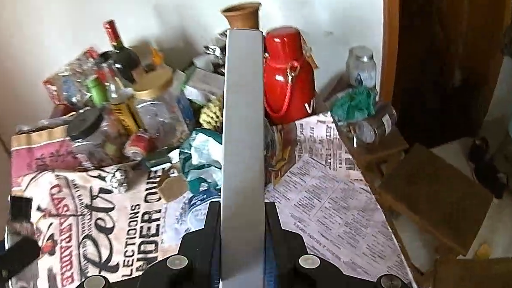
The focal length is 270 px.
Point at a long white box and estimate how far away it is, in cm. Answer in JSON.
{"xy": [240, 187], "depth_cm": 9.1}
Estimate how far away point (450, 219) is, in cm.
52.8
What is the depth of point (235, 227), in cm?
8.8
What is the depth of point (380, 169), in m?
0.71
